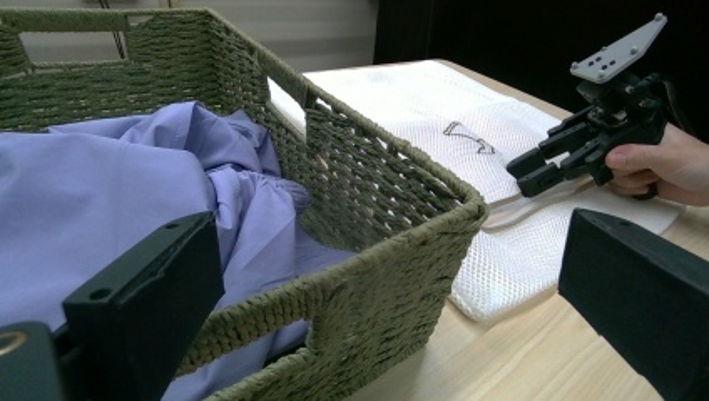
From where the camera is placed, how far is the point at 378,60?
1.596 meters

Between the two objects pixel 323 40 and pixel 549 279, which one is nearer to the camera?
pixel 549 279

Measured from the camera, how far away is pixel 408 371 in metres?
0.218

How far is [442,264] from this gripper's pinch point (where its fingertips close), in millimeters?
68

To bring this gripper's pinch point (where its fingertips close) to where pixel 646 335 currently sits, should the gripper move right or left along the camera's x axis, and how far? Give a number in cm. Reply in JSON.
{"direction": "right", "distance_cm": 4.8}

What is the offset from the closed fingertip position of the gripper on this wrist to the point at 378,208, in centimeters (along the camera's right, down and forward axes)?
(0.5, -0.3, 10.7)

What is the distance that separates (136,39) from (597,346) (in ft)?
1.560

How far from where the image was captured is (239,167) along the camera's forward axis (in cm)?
27.7

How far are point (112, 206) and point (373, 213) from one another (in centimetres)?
14.4

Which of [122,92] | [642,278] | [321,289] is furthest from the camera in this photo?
[122,92]

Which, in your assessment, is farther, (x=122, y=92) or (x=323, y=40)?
(x=323, y=40)

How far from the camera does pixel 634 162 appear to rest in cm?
32.6

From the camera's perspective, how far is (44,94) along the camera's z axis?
33.7 cm

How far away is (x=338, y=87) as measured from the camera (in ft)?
1.787

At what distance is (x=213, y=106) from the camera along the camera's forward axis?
0.428 meters

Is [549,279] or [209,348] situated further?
[549,279]

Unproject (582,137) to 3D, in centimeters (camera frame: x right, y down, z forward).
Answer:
(23.2, -6.4, 36.7)

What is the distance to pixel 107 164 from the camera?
0.196 meters

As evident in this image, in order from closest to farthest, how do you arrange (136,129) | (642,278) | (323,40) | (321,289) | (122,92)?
(642,278) < (321,289) < (136,129) < (122,92) < (323,40)

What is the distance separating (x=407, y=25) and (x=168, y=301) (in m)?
1.662

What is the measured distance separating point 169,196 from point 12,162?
76mm

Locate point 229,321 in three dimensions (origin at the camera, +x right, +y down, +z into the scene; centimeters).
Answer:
(-3.1, 3.0, 8.9)

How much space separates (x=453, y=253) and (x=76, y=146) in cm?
20.8

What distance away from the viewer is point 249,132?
32.0cm

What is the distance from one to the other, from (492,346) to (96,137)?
27.3 cm

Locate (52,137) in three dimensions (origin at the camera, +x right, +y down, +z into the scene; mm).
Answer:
(-163, -34, 194)

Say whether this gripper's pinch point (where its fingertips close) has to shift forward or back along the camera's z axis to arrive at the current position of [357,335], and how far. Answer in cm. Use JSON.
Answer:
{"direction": "forward", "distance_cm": 5.2}
